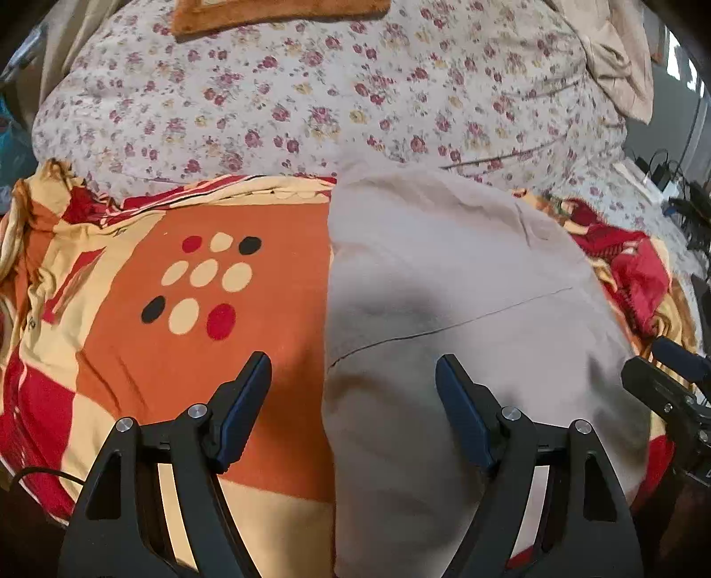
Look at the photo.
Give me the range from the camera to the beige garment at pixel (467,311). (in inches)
5.8 inches.

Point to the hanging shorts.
No hanging shorts in this image.

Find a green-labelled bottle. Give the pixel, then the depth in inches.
No green-labelled bottle in view.

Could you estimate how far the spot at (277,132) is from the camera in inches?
14.1 inches.

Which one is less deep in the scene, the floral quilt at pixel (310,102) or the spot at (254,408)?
The spot at (254,408).

